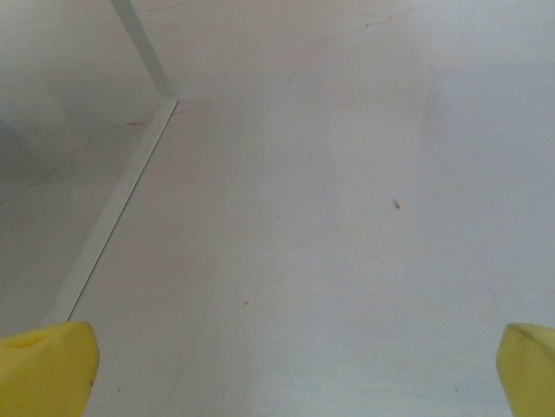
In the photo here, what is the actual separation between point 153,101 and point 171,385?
20.0cm

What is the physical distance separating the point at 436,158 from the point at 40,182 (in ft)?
0.791

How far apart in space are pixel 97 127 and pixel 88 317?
0.147 m

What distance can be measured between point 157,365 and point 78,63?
28.6cm

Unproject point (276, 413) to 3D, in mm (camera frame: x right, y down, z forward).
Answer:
(0, 77, 153)

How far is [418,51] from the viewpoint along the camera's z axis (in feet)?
0.896

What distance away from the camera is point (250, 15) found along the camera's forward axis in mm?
345

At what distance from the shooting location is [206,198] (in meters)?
0.226

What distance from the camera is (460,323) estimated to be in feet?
0.521

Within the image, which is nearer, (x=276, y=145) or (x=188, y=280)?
(x=188, y=280)

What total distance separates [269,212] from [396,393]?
0.339 feet

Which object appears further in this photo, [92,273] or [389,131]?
[389,131]

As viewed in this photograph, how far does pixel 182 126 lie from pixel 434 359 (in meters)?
0.202

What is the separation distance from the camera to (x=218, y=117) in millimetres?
268

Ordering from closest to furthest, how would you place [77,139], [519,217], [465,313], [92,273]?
[465,313] < [519,217] < [92,273] < [77,139]

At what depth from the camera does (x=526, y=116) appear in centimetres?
21.9

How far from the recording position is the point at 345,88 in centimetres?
26.2

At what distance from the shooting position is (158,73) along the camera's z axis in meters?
0.268

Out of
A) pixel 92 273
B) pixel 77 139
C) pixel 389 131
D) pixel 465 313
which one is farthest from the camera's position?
pixel 77 139

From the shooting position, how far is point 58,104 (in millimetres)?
314

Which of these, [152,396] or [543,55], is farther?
[543,55]

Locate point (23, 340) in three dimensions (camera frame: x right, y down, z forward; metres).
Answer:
(-0.051, 0.027, 0.084)

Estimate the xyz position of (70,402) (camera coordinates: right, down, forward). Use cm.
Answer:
(-4.4, 4.1, 8.8)
